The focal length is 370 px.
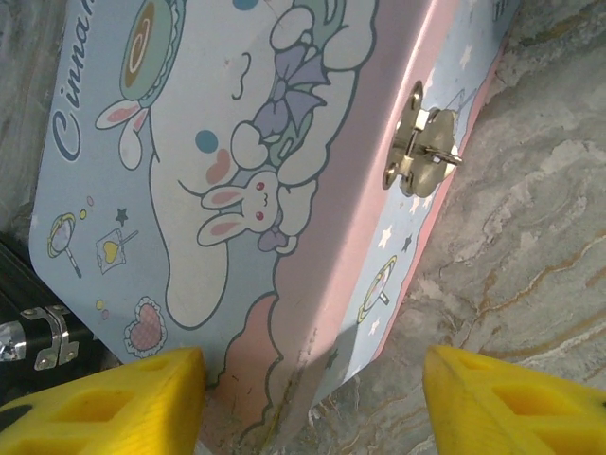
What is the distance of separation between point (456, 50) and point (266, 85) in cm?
4.5

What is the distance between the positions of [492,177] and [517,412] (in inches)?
3.09

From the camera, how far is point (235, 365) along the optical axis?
88 mm

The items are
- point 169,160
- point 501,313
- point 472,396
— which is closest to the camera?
point 472,396

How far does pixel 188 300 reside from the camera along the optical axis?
9.6cm

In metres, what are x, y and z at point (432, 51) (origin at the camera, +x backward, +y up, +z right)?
(-0.074, 0.036, 0.025)

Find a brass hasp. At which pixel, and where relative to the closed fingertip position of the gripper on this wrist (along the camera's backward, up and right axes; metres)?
(421, 152), offset (0.006, 0.053, 0.025)

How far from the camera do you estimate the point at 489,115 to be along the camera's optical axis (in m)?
0.126

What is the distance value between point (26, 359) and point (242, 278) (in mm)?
187

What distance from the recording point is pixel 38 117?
304 mm

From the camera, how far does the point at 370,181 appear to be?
2.81 inches

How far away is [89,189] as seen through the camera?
12.0 cm

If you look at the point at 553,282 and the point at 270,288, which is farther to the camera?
the point at 553,282

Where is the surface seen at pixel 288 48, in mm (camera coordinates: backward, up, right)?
(-80, 39, -4)

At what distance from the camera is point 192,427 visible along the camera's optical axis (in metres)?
0.086

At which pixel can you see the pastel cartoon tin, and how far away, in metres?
(237, 161), 0.087 metres

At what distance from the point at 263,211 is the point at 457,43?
0.059 metres

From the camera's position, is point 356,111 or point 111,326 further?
point 111,326

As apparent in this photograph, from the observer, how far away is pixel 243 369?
0.087m
